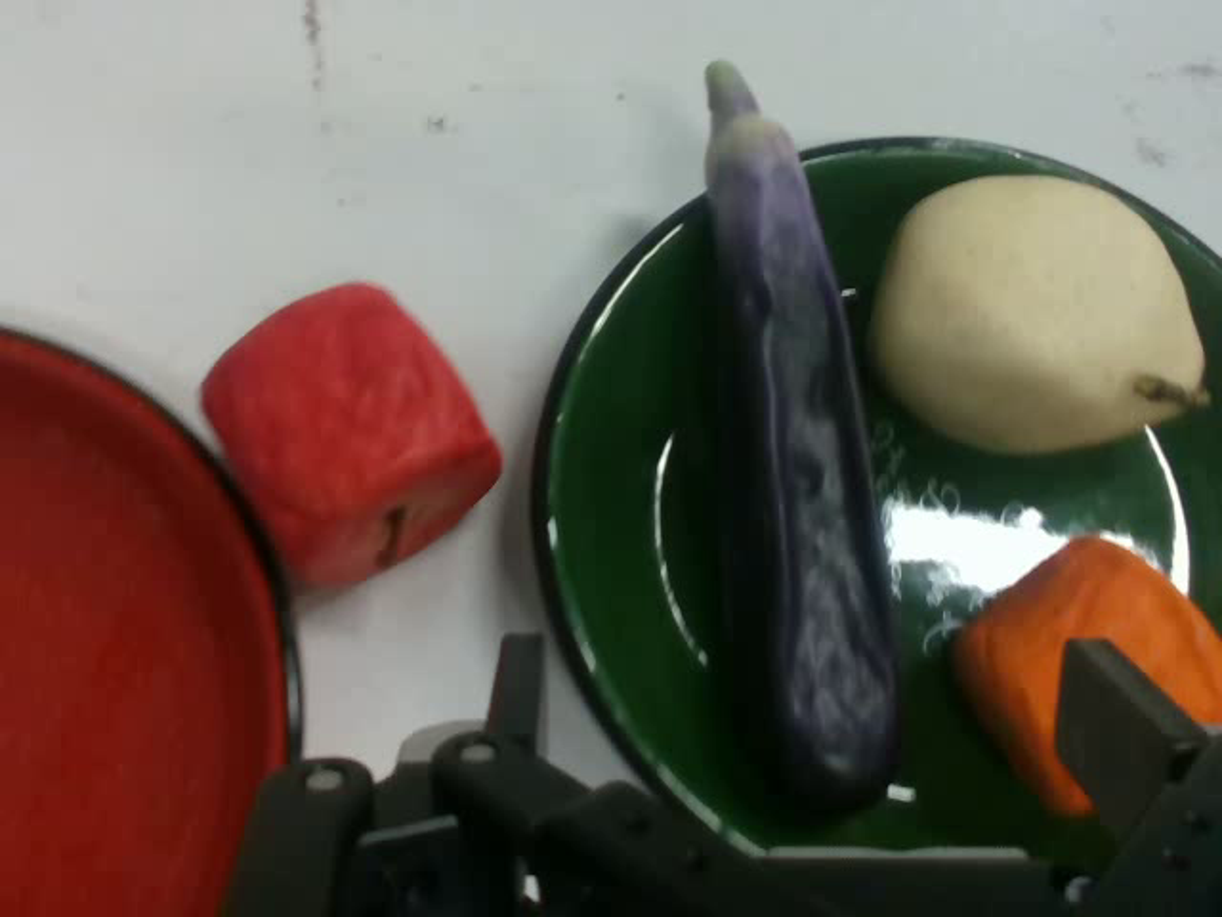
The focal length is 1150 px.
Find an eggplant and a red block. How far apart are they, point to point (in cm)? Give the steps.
Eggplant: at (804, 478), depth ≈ 28.5 cm
Red block: at (348, 430), depth ≈ 27.9 cm
Offset across the image ≈ 11.2 cm
Depth offset = 28.5 - 27.9 = 0.6 cm
Total distance = √(offset across the image² + depth offset²) = √(11.2² + 0.6²) = 11.2 cm
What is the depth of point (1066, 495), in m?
0.34
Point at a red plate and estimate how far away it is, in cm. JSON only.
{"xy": [115, 667], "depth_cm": 31.2}
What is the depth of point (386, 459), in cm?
27.8
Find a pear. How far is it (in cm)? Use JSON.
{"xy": [1030, 316], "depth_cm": 29.3}
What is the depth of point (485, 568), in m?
0.33
